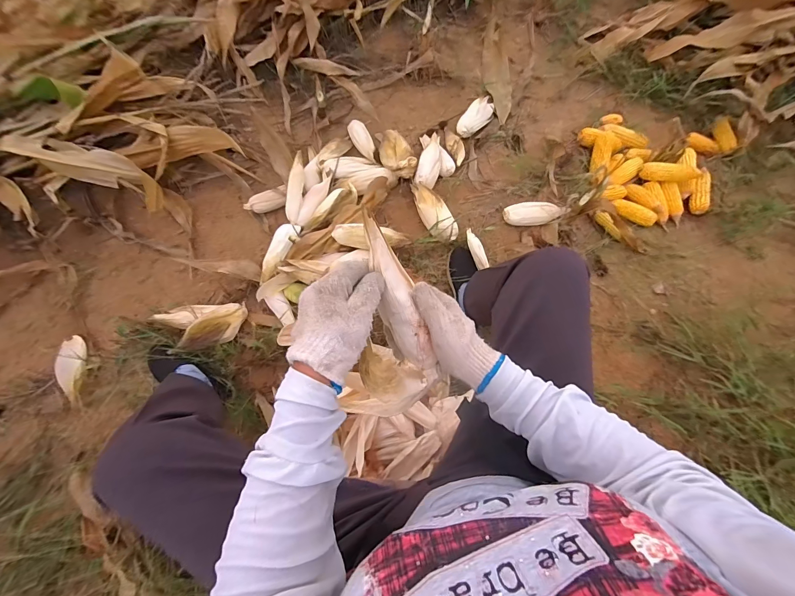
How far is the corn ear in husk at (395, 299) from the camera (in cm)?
40.3
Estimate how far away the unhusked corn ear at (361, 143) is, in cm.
115.6
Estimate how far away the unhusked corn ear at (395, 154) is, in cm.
107.1
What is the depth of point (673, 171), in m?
1.066
